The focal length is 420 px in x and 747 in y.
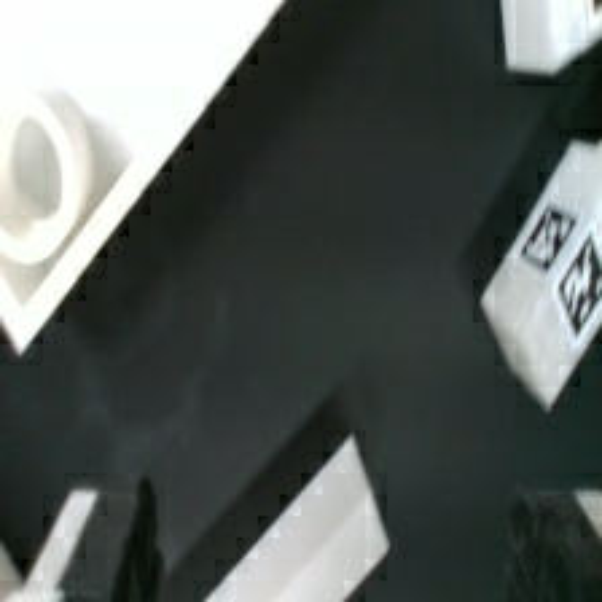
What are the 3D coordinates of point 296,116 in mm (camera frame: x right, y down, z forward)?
(-4, -45, 187)

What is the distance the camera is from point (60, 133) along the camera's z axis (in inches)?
5.80

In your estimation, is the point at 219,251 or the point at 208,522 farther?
the point at 208,522

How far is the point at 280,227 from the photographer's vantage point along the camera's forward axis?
7.64 inches

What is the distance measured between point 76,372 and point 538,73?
0.23 metres

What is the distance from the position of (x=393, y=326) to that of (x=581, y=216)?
9.0 cm

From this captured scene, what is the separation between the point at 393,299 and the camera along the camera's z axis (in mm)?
212

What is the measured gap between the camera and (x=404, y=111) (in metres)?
0.20

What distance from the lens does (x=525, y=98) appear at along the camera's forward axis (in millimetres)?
208

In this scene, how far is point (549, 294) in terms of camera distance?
19.3 centimetres

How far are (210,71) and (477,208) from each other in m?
0.14

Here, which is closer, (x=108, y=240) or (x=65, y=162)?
(x=65, y=162)

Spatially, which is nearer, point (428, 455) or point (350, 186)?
point (350, 186)

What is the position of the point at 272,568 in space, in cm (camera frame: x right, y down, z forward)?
(-1.5, 7.2, 20.1)

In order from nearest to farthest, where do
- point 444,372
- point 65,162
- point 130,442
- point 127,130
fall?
1. point 65,162
2. point 127,130
3. point 130,442
4. point 444,372

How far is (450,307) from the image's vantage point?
21.9 cm

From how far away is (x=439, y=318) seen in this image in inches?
8.61

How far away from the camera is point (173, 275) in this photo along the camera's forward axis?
0.616ft

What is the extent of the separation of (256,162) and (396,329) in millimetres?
85

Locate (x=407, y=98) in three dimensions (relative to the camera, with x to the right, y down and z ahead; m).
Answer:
(0.047, -0.051, 0.196)

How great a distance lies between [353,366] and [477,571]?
11.2 centimetres

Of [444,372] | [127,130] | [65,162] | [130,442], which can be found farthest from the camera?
[444,372]
